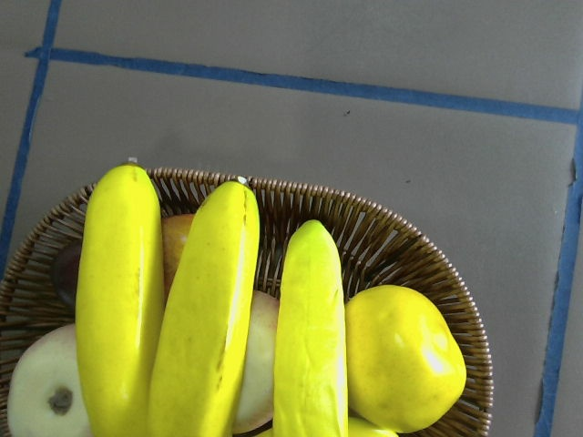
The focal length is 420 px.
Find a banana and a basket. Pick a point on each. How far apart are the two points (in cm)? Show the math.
Banana: at (197, 377), depth ≈ 18.9 cm
Basket: at (383, 249), depth ≈ 26.6 cm
Difference across the image ≈ 11.3 cm
Depth difference = 26.6 − 18.9 = 7.7 cm
Total distance = √(difference across the image² + depth difference²) = √(11.3² + 7.7²) = 13.7 cm
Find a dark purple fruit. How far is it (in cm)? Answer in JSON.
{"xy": [66, 264], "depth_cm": 25.7}
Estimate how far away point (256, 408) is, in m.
0.218
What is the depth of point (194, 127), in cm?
31.3
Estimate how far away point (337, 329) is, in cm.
21.0
